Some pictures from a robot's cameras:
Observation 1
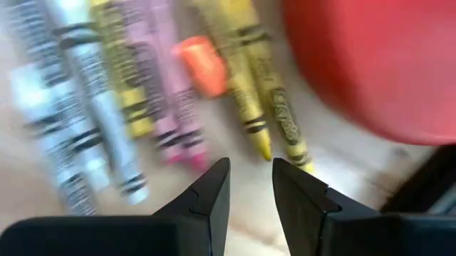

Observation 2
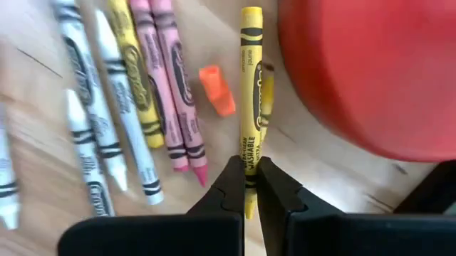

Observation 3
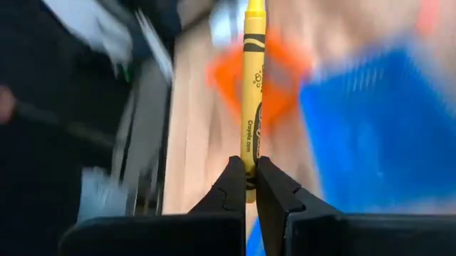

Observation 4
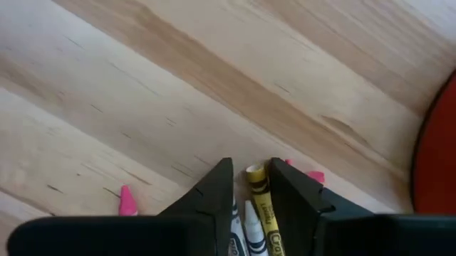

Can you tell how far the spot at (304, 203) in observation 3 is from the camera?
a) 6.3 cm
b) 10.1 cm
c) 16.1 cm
a
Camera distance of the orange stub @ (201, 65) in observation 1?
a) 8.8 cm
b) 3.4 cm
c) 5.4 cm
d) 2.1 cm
a
